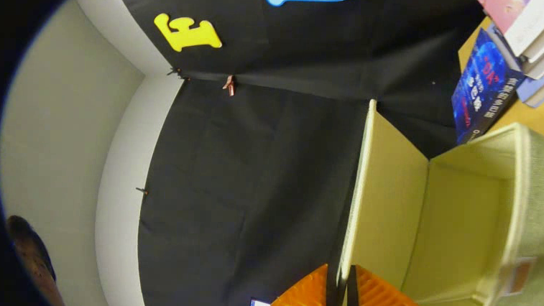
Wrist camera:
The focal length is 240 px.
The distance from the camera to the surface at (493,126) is 30.3 centimeters.
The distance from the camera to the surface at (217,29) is 84.4 centimeters.
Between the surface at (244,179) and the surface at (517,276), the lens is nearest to the surface at (517,276).
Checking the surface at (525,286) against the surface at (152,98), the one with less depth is the surface at (525,286).
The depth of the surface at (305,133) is 101.0 centimeters.
